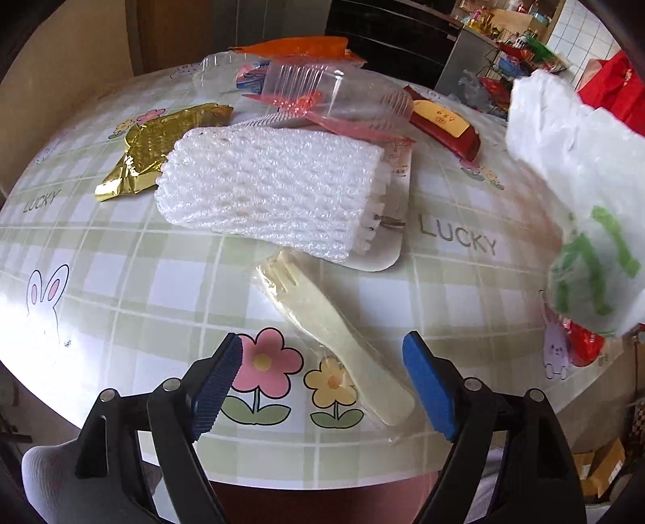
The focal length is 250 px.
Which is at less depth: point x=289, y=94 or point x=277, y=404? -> Of point x=289, y=94 and point x=277, y=404, the camera is closer to point x=277, y=404.
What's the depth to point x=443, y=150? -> The range from the camera to point x=443, y=150 is 257 mm.
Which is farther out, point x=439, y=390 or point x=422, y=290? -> Between point x=439, y=390 and point x=422, y=290, the one lying at greater depth is point x=422, y=290.
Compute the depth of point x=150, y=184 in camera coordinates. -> The distance from the camera to point x=150, y=184 is 154 mm.
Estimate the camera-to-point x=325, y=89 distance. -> The z-distance from the camera to point x=325, y=89 is 149 mm.
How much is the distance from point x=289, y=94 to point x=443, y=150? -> The estimated distance from point x=443, y=150 to point x=289, y=94 is 203 mm.
